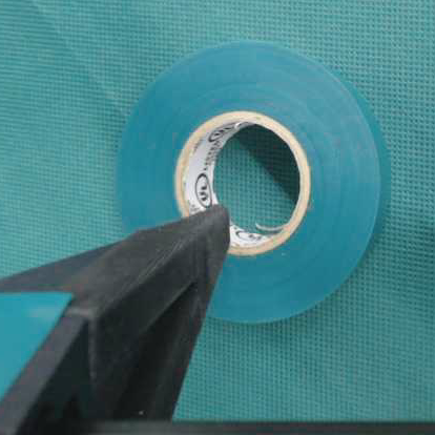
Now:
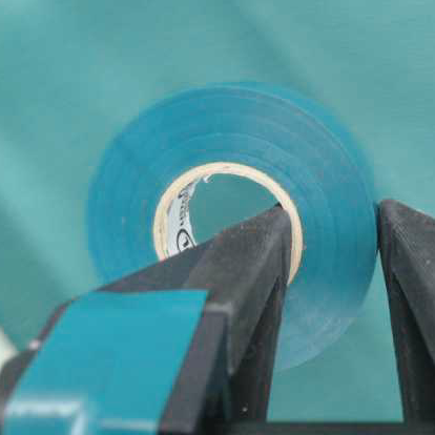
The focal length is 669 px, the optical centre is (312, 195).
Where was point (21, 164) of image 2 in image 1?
out of view
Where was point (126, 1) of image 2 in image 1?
out of view
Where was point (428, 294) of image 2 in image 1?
on the gripper
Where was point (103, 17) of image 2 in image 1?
out of view
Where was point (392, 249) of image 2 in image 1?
on the gripper
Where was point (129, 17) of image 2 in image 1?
out of view
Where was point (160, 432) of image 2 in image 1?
on the gripper
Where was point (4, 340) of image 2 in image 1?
out of view
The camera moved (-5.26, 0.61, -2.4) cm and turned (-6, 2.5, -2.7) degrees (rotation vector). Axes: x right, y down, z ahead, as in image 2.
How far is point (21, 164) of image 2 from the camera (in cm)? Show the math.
Match in image 1: out of view, so can't triangulate
Estimated depth ≈ 24.3 cm
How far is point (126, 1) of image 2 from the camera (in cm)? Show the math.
Match in image 1: out of view, so can't triangulate
Estimated depth ≈ 22.5 cm
